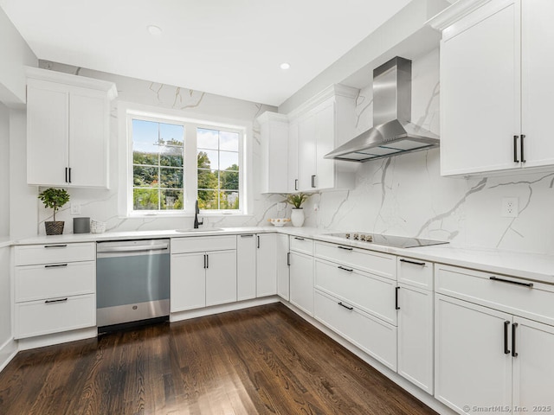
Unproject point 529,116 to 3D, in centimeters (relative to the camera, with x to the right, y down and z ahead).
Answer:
(132, -48, 139)

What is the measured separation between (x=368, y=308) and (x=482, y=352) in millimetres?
787

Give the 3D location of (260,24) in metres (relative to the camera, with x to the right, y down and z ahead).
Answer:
(-0.15, -1.59, 2.32)

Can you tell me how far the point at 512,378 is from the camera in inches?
49.0

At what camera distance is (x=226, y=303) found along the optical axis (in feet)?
10.3

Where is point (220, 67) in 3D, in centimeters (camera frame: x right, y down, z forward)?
(-64, -158, 300)

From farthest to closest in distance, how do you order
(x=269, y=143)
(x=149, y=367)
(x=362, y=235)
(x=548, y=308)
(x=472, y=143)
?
(x=269, y=143) → (x=362, y=235) → (x=149, y=367) → (x=472, y=143) → (x=548, y=308)

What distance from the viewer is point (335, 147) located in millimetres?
2906

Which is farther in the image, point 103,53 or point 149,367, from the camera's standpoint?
point 103,53

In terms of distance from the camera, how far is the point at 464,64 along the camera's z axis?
1.68 metres

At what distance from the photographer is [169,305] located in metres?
2.85

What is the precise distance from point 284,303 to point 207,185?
6.30ft

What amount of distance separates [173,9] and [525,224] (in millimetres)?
2958

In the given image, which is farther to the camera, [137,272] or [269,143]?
[269,143]

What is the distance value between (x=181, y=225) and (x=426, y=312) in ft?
9.49

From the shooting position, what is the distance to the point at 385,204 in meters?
2.64

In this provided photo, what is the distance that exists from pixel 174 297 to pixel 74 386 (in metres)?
1.11

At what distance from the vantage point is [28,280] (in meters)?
2.31

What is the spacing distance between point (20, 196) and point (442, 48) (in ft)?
12.7

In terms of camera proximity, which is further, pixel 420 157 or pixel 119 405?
pixel 420 157

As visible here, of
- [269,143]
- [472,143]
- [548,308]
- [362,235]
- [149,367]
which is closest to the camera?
[548,308]

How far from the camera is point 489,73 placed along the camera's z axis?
1.55 m

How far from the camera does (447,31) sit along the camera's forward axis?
70.0 inches
